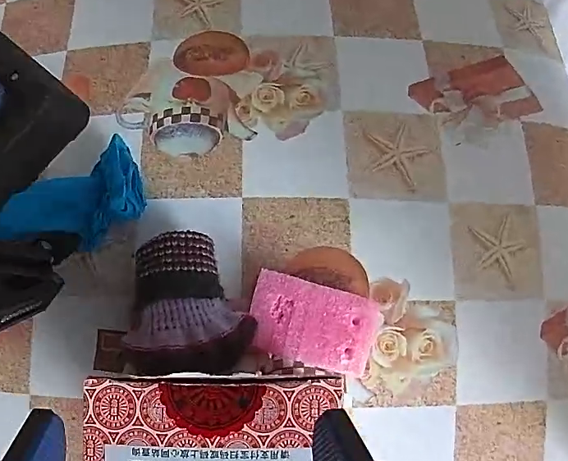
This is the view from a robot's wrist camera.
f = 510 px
The photo places the point at (235, 324) at a depth of 251mm.
The photo places the point at (174, 139) at a depth of 323mm.
The photo places the point at (429, 446) at a depth of 277mm.
The photo places the point at (89, 19) at a depth of 349mm.
